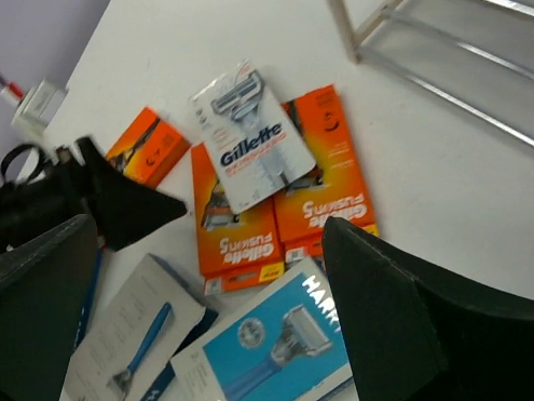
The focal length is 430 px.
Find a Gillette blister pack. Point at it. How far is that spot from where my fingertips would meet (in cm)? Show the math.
Where the fingertips would meet: pixel (200, 218), depth: about 14.9 cm
Gillette blister pack: pixel (258, 150), depth: about 49.1 cm
Forward = object depth - fingertip depth = 49.1 - 14.9 = 34.2 cm
Right of the fingertips: about 6.0 cm
Down from the fingertips: about -3.5 cm
Distance = sqrt(forward^2 + right^2 + down^2) = sqrt(34.2^2 + 6.0^2 + (-3.5)^2) = 34.9 cm
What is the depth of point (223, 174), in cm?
50.1
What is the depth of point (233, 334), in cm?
43.0
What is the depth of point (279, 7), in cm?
63.4
